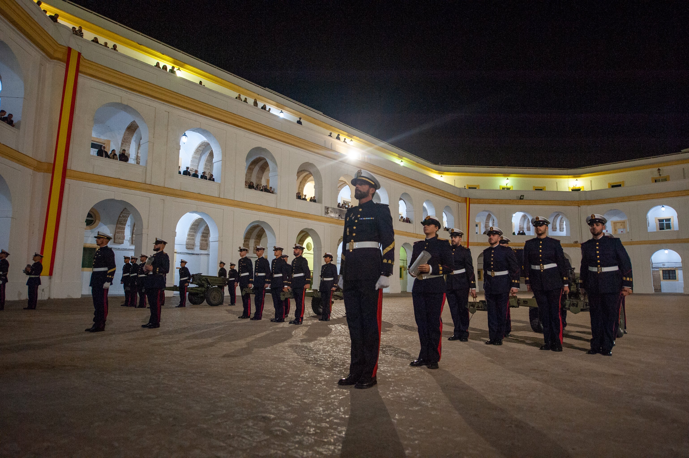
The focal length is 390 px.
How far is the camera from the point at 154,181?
1614 centimetres

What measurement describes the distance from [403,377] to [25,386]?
3.45 meters

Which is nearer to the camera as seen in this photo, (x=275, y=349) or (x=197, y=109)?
(x=275, y=349)

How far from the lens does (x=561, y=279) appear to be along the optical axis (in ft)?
19.8

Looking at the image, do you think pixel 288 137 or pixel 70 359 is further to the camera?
pixel 288 137

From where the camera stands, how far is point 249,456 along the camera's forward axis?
7.09 ft

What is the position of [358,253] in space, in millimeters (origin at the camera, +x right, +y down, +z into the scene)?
(141, 260, 4082)

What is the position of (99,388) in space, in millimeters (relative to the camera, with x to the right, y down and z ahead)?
(-2125, 1384, 3406)

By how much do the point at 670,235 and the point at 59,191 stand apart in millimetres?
37190

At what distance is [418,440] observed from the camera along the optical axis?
2410 mm

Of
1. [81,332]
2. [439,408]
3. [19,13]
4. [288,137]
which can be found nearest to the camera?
[439,408]

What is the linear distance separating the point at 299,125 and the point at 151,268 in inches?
623

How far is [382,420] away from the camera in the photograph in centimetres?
276

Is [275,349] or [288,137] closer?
[275,349]

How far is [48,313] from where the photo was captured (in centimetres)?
942

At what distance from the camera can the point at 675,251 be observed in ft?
95.1

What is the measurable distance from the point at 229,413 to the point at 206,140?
61.4ft

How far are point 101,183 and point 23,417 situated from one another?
14194mm

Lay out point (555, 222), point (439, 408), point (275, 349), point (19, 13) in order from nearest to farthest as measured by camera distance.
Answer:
point (439, 408) → point (275, 349) → point (19, 13) → point (555, 222)

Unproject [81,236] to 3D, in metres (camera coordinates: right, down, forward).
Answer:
(-9.41, 0.28, 14.00)

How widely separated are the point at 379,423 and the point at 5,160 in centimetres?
1435

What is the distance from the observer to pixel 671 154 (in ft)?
111

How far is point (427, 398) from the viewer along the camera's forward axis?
10.8 feet
